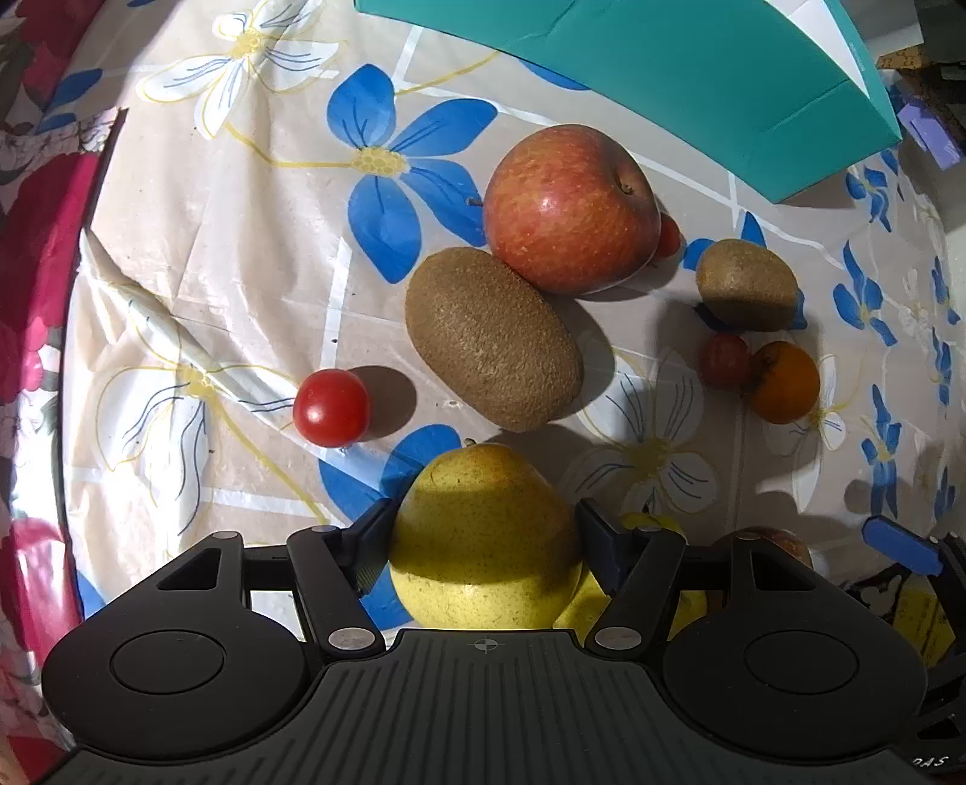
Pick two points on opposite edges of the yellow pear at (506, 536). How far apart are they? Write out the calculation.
Actual size: about 5.2 cm
Edges: (392, 535), (578, 538)
Size in pixels = sqrt((578 - 392)^2 + (538 - 535)^2) = 186 px
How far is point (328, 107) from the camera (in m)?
0.164
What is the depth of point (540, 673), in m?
0.054
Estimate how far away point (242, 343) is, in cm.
15.2
